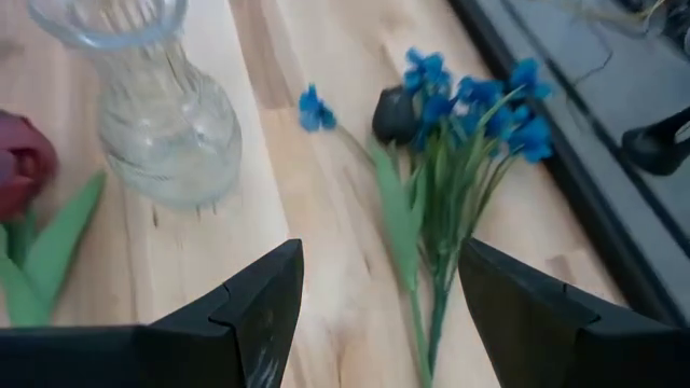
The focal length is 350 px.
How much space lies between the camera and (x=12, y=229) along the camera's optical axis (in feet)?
0.66

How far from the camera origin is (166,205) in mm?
232

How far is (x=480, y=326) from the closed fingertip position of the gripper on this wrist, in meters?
0.03

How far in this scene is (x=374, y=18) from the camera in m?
0.36

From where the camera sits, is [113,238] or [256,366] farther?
[113,238]

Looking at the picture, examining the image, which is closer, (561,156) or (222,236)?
(222,236)

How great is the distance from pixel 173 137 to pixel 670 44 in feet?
10.02

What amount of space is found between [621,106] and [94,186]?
232.6cm

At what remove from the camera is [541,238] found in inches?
10.88

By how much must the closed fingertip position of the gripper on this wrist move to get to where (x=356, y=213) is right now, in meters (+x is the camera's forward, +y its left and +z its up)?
(0.147, 0.006, 0.005)

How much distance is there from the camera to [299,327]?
0.709 ft

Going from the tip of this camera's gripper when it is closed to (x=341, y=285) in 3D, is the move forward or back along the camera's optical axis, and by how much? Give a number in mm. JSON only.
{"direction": "forward", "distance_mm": 123}

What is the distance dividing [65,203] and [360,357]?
211 mm

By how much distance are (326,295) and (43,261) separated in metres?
0.16

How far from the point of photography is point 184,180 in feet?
0.64

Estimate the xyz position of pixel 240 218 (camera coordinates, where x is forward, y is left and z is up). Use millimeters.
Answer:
(239, 75, -16)

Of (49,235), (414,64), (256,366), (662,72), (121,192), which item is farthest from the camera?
(662,72)

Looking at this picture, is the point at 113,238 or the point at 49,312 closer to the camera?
the point at 49,312

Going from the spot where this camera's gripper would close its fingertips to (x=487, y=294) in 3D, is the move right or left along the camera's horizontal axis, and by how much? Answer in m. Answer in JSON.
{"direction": "right", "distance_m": 0.024}

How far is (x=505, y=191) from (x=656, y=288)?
0.13m

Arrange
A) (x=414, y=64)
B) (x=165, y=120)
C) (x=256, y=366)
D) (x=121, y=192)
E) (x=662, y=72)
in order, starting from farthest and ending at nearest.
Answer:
(x=662, y=72), (x=414, y=64), (x=121, y=192), (x=165, y=120), (x=256, y=366)

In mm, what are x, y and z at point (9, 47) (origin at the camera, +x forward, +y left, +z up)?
(265, 260, 112)

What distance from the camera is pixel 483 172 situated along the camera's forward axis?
273 millimetres

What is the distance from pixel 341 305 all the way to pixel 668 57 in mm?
2876

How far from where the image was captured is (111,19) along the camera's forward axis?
12.4 cm

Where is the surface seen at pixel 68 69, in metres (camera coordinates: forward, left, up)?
(0.266, 0.217, 0.097)

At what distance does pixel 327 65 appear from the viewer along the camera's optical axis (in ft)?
1.03
